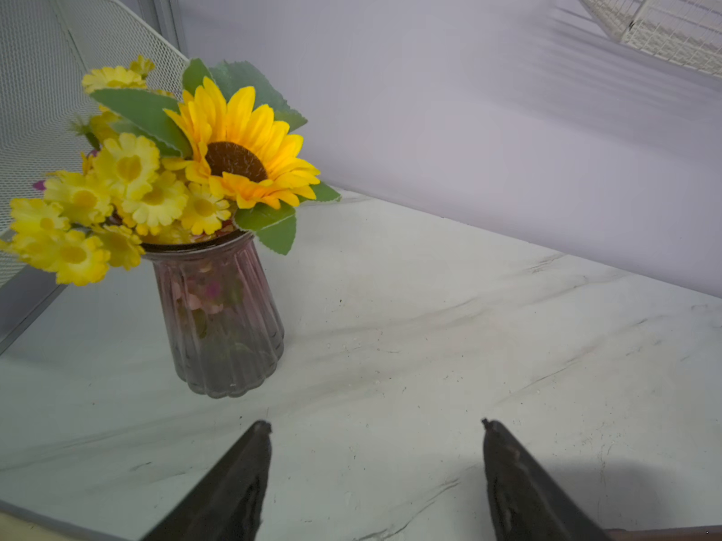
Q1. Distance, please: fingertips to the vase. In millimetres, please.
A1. The separation between the fingertips and the vase measures 185mm.

